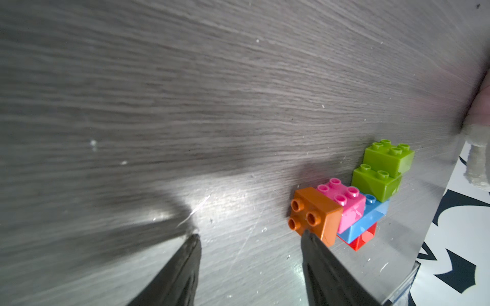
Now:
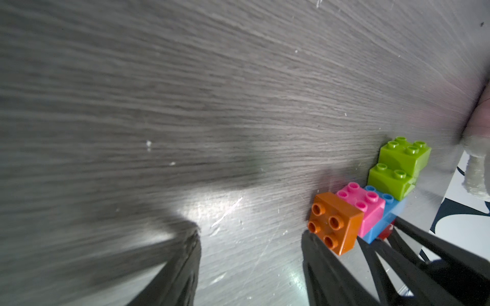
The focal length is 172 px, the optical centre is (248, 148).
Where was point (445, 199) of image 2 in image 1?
[448, 190]
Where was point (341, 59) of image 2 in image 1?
[312, 48]
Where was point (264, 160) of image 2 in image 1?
[231, 156]
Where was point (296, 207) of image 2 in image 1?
[273, 204]
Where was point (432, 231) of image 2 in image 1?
[435, 223]
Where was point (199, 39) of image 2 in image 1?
[139, 31]
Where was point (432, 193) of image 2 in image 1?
[432, 185]
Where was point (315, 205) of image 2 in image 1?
[294, 201]
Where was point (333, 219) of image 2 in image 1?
[310, 215]
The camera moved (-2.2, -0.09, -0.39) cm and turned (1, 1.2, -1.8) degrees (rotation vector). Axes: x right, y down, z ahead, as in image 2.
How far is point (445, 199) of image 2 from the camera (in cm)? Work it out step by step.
Same point in image 1: (448, 190)
Lens distortion: small
Corrected for the turn = (448, 190) rotated by (-1, -1.2, 1.8) degrees = (439, 198)
Shift in x = 439 - 445 = -6 px, too small to triangulate
Estimated depth ≈ 52.0 cm
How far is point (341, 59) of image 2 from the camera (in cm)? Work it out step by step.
Same point in image 1: (312, 48)
Lens distortion: small, but non-square pixels can throw off triangulation
Estimated depth ≈ 11.4 cm
